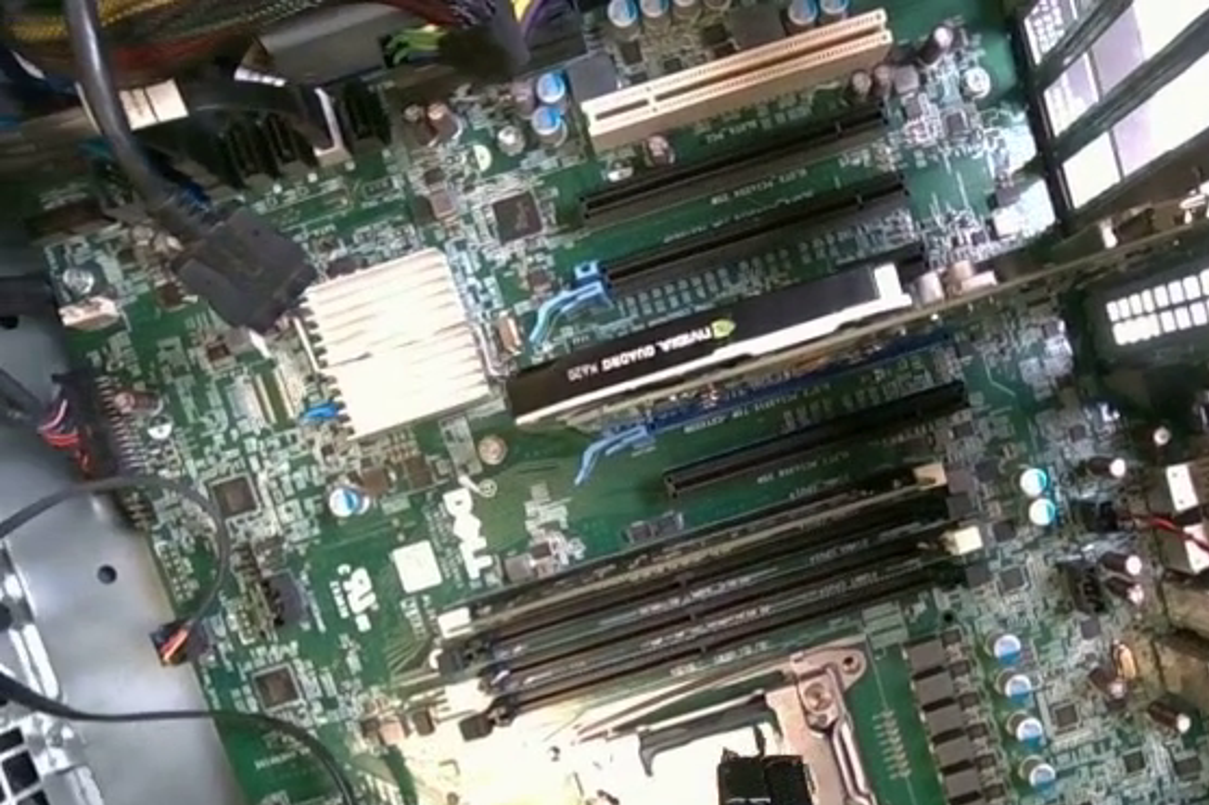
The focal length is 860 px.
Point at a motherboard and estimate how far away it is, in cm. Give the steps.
Position in the image: (587, 537)
Edge pixels: (208, 698), (1106, 402)
Size in pixels = √((1106 − 208)² + (698 − 402)²) = 946 px
Real size ≈ 28.7 cm
Depth = focal length × real size / size in pixels = 860 × 28.7 / 946 = 26.1 cm
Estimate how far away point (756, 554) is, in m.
0.25
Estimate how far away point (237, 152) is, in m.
0.24
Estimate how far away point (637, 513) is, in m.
0.26
